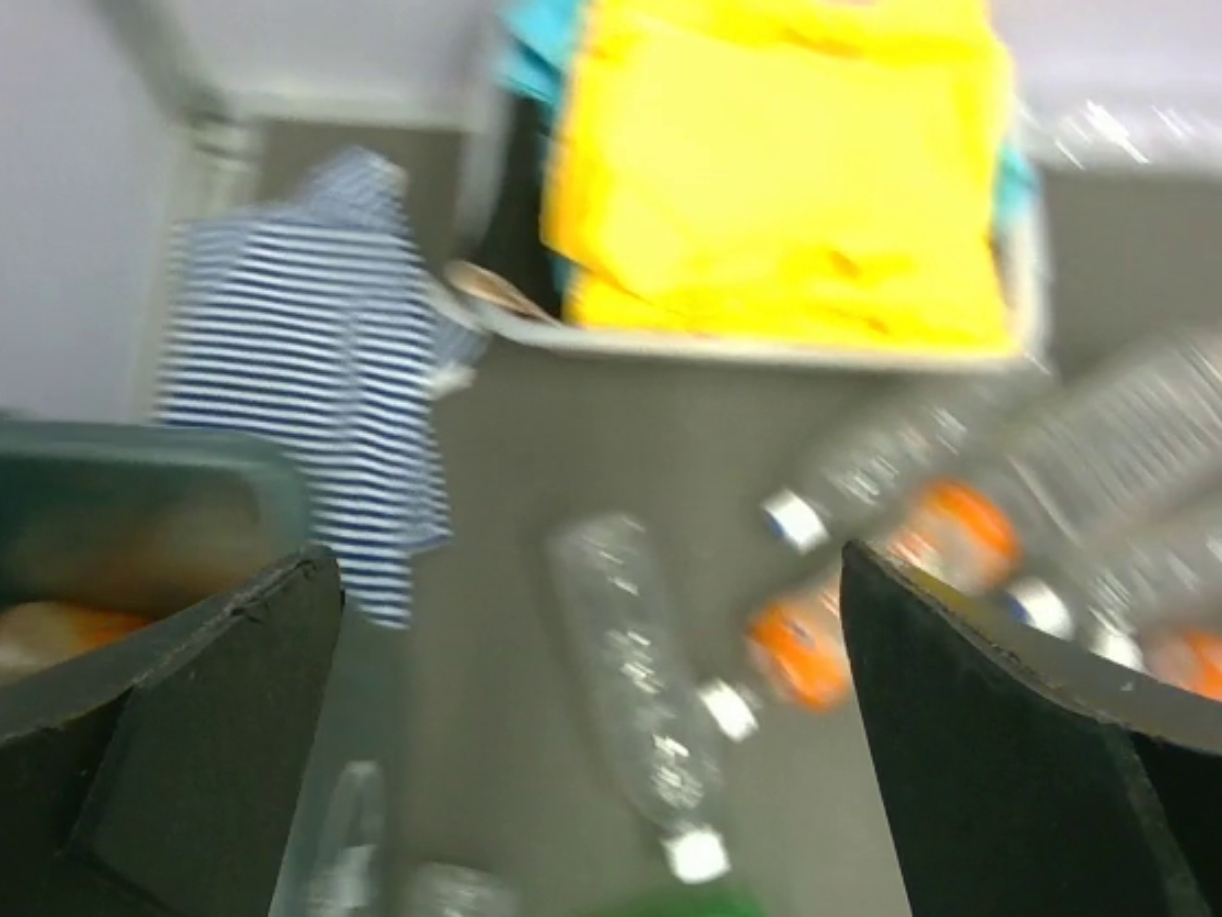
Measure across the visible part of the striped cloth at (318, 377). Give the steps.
Physical size ≈ 18.6 cm
Edges: (168, 351), (430, 397)
Apparent size = √((430 - 168)² + (397 - 351)²) = 266 px
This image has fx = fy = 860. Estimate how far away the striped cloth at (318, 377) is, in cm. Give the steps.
Distance = focal length × physical size / apparent size = 860 × 18.6 / 266 = 60.1 cm
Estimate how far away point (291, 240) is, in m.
0.61
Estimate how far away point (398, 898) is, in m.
0.48
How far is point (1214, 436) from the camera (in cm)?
53.2
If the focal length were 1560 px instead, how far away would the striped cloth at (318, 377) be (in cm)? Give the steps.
Distance = focal length × physical size / apparent size = 1560 × 18.6 / 266 = 109.1 cm
